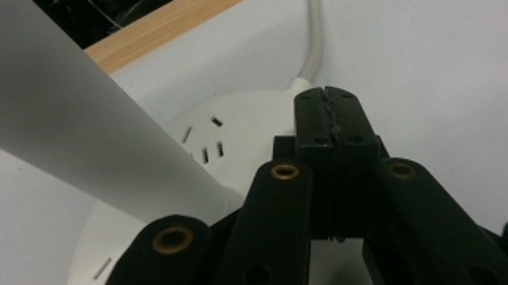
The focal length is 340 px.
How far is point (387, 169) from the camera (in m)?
0.071
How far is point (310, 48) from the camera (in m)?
0.198
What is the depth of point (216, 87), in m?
0.204
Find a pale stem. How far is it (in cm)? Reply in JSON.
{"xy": [57, 112], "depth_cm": 6.1}
